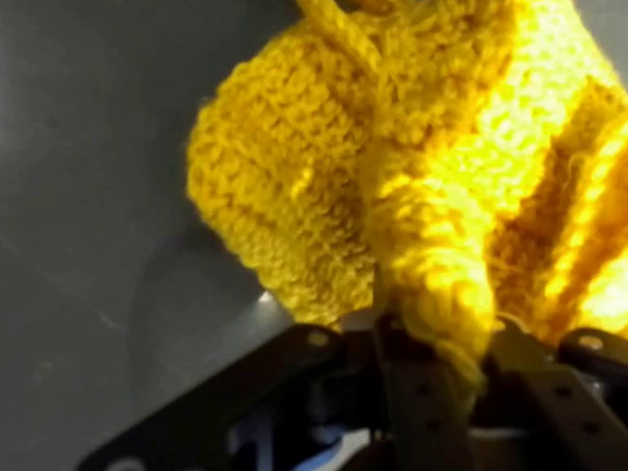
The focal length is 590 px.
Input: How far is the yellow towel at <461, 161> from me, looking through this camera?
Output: By my estimate, the yellow towel at <461, 161> is 15.0 cm from the camera.
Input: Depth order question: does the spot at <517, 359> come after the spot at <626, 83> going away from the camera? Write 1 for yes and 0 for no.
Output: 0
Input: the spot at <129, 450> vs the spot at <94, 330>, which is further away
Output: From the camera's viewpoint, the farther of the spot at <129, 450> and the spot at <94, 330> is the spot at <94, 330>.
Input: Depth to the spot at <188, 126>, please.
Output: Looking through the camera, the spot at <188, 126> is about 20.6 cm away.
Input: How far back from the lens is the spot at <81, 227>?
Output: The spot at <81, 227> has a depth from the camera of 20.2 cm.
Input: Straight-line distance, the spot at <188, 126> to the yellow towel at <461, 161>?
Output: The vector from the spot at <188, 126> to the yellow towel at <461, 161> has a length of 10.1 cm.
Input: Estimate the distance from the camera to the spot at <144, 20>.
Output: The photo places the spot at <144, 20> at a depth of 19.8 cm.
